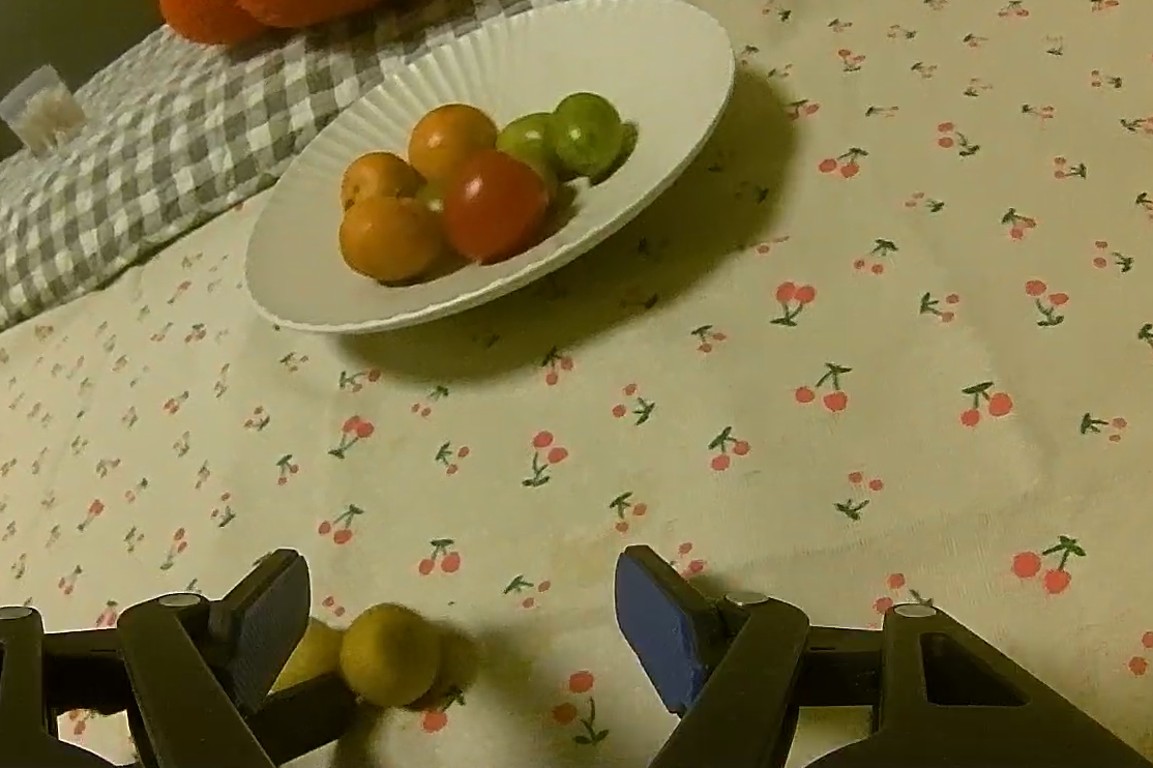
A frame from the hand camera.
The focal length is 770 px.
Q1. With pixel columns counted from the left edge, is the yellow fruit near (390, 650)'s column minus the centre column positive or negative?
A1. Negative

Q2. If the image were displayed upside down on a monitor, which of the yellow fruit near (390, 650) or the dark red tomato near (500, 197) would a viewer see further up the screen?
A2. The yellow fruit

Q3. Suppose the image is a map with north at the bottom. Is the dark red tomato near (500, 197) north of the yellow fruit near (390, 650)?
A3. No

